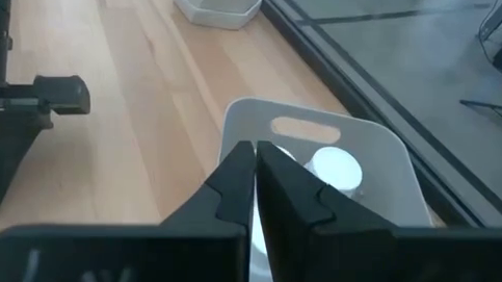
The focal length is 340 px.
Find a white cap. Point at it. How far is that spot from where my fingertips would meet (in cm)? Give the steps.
Where the fingertips would meet: pixel (253, 164), depth ≈ 10.9 cm
White cap: pixel (334, 165), depth ≈ 24.0 cm
Forward = object depth - fingertip depth = 24.0 - 10.9 = 13.1 cm
Right of the fingertips ≈ 7.0 cm
Down from the fingertips ≈ 2.4 cm
Distance = √(forward² + right² + down²) = √(13.1² + 7.0² + 2.4²) = 15.0 cm
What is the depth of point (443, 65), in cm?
234.6
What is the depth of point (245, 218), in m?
0.062
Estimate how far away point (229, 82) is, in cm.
39.8
